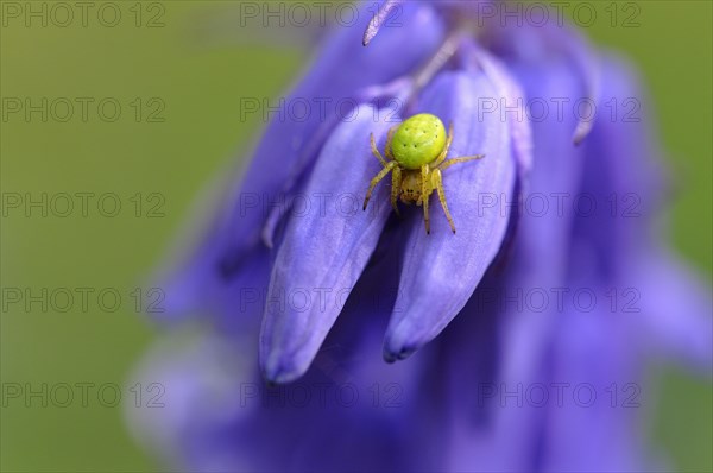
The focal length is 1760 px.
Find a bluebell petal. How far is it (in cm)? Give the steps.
Location: (477, 224)
Opposite edges: (408, 354), (488, 81)
Apparent span = sqrt((488 - 408)**2 + (354 - 81)**2) = 284 px
Real span ~ 1.7 cm
Depth = focal length * real span / apparent span = 1760 * 1.7 / 284 = 10.5 cm
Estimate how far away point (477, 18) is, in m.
0.118
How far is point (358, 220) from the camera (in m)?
0.105
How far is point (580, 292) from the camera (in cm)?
12.5
